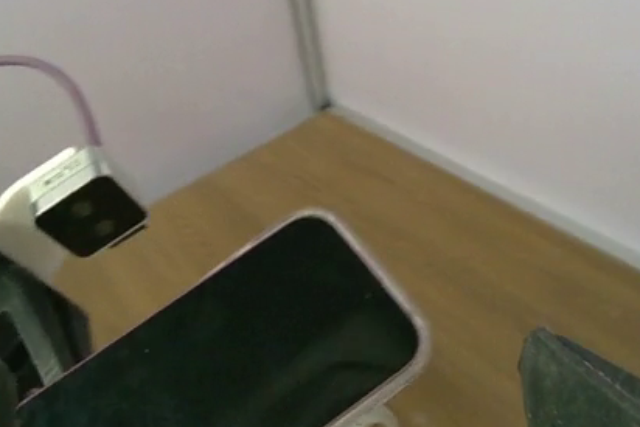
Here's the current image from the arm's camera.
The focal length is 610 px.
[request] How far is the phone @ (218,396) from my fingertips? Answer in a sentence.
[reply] The fingertips are 11.6 cm from the phone @ (218,396).
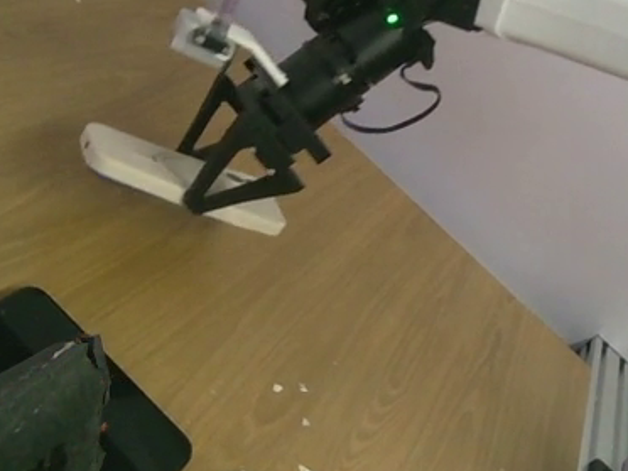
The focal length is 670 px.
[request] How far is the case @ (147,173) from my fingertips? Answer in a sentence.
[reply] The fingertips are 39.8 cm from the case @ (147,173).
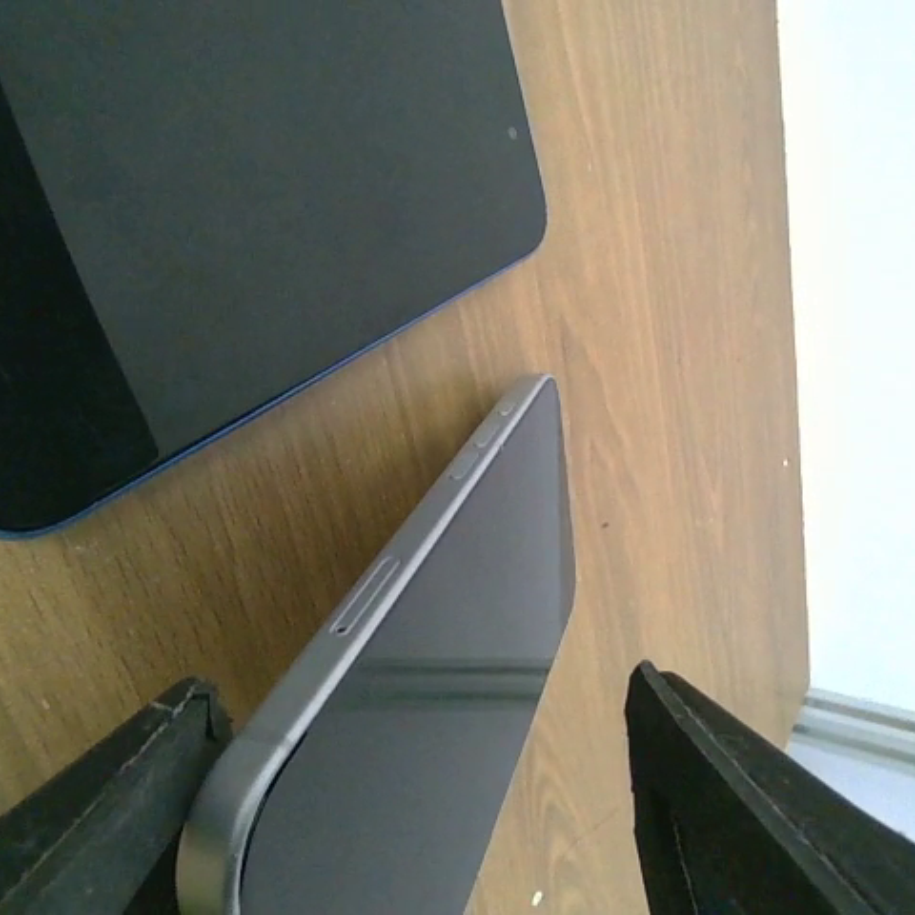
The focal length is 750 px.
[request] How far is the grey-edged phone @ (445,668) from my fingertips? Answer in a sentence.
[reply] The fingertips are 3.3 cm from the grey-edged phone @ (445,668).
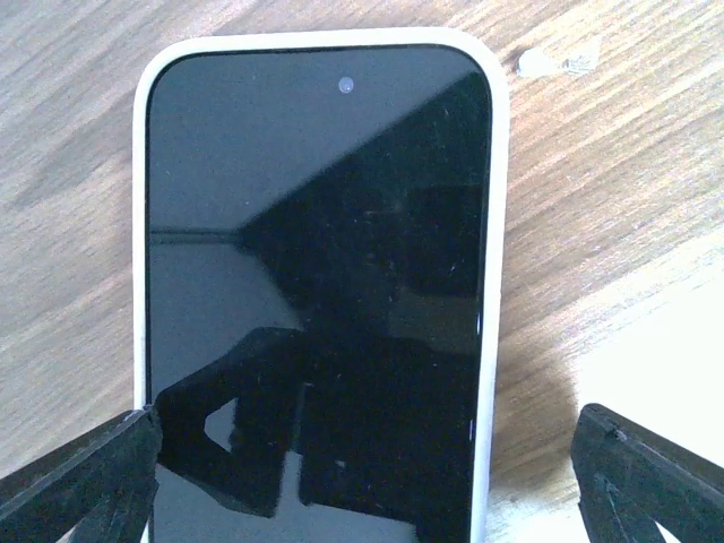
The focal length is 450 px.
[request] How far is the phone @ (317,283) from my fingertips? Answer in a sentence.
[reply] The fingertips are 3.4 cm from the phone @ (317,283).
